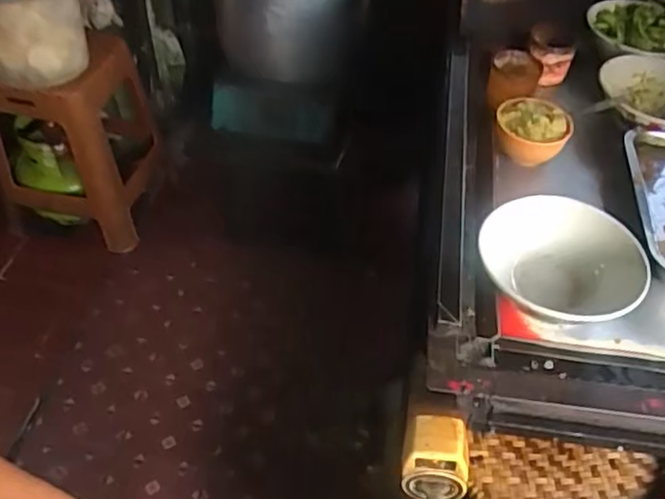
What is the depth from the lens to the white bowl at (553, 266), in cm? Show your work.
Opposite edges: (481, 259), (648, 259)
Real size parallel to the image plane ≈ 16.2 cm
Apparent size = 648 - 481 = 167 px
Focal length ≈ 650 px
Depth = focal length × real size / apparent size = 650 × 16.2 / 167 = 63.1 cm
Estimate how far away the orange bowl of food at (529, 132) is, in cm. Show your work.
Opposite edges: (495, 131), (573, 131)
Real size parallel to the image plane ≈ 9.3 cm
Apparent size = 573 - 495 = 78 px
Depth = focal length × real size / apparent size = 650 × 9.3 / 78 = 77.5 cm
